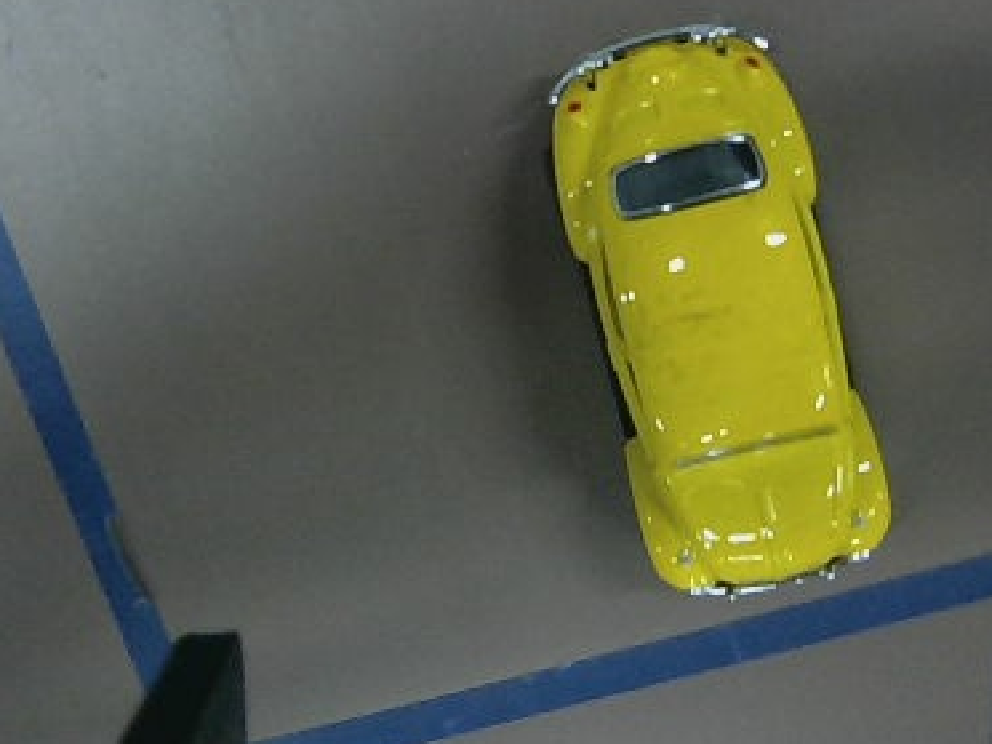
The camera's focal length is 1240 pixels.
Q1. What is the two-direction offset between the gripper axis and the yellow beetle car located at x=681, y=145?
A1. Right: 1.6 cm, up: 6.4 cm

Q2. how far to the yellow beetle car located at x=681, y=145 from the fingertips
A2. Approx. 9.1 cm

